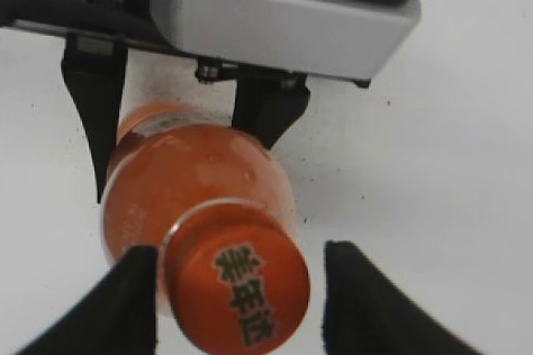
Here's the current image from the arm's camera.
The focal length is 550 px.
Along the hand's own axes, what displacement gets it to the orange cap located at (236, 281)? 0.002m left, 0.007m up, 0.007m back
